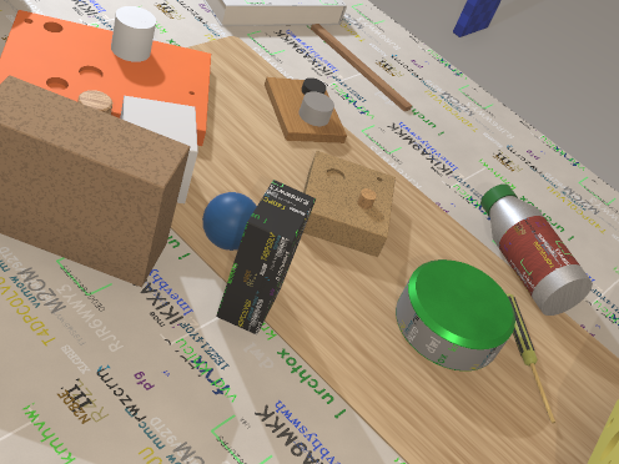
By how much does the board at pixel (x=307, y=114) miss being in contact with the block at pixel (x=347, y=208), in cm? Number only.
3.8

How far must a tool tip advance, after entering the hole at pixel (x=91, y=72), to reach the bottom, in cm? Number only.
0.4

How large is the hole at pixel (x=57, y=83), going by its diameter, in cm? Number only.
1.7

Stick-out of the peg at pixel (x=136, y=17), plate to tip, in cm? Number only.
3.3

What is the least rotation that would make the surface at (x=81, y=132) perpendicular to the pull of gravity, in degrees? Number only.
0

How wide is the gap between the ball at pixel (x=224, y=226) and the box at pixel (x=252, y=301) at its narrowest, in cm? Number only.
1.1

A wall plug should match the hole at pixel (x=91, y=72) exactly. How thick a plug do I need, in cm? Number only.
1.9

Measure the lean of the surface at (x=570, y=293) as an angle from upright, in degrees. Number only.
0

